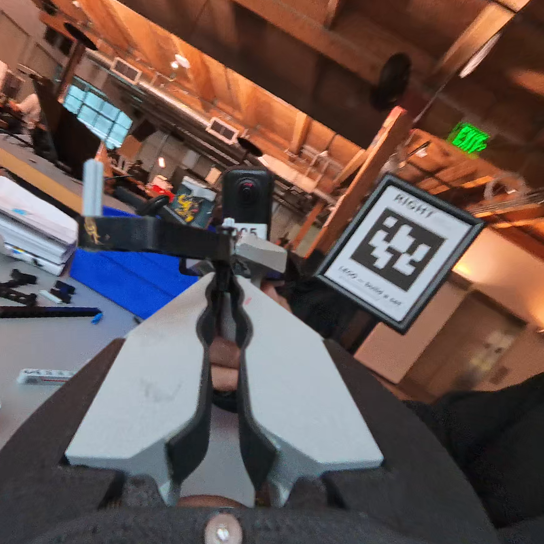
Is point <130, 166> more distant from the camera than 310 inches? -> no
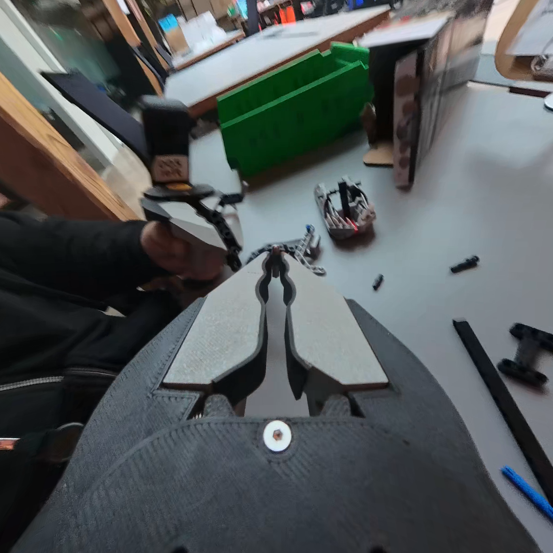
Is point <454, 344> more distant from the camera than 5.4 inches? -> yes
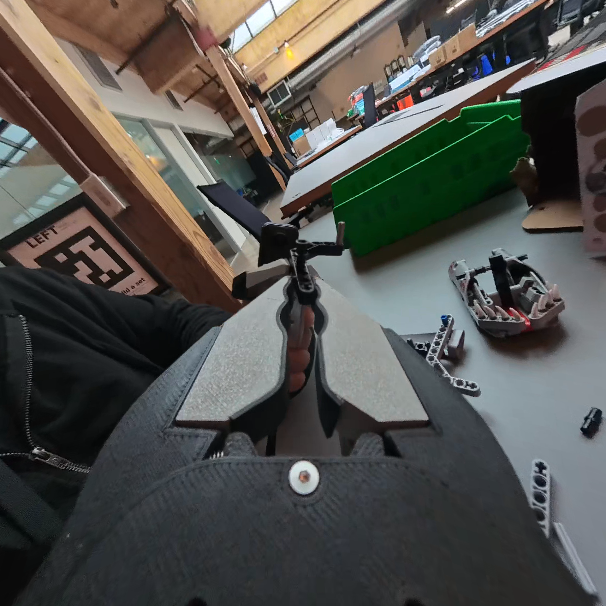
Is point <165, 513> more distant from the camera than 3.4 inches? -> no
